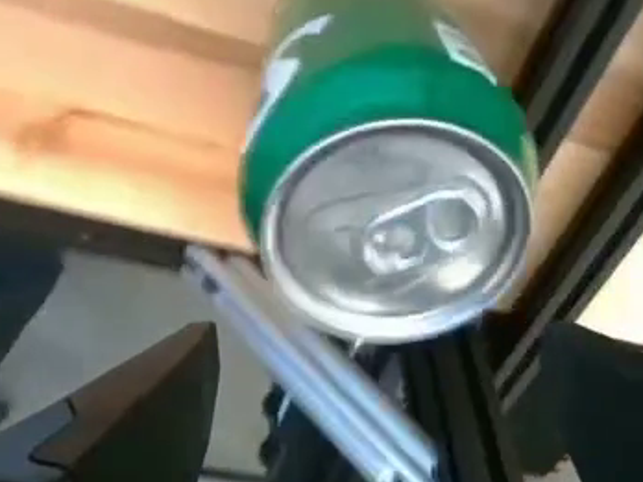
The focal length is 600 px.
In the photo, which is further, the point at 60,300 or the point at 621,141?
the point at 60,300

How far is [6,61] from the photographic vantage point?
0.721 ft

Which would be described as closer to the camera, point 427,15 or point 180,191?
point 427,15

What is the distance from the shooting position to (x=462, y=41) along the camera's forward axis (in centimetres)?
12.5

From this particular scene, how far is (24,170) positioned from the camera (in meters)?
0.248

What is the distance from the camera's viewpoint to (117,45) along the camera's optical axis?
8.52 inches

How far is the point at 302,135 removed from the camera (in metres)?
0.109

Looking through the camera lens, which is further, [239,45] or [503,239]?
[239,45]

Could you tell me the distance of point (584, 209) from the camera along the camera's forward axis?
0.847 feet

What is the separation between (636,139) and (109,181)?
21.6 cm

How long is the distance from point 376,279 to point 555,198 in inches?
6.32

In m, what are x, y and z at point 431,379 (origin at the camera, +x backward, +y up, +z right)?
(-0.232, -0.054, 0.043)

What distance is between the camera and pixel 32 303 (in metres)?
0.288

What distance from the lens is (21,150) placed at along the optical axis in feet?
0.794

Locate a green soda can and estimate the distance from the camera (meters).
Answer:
(385,170), 0.111 meters

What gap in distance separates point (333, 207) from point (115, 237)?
0.181m

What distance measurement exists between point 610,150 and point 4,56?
0.236 metres

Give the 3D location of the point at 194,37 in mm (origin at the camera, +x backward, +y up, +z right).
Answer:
(-215, 73, -45)
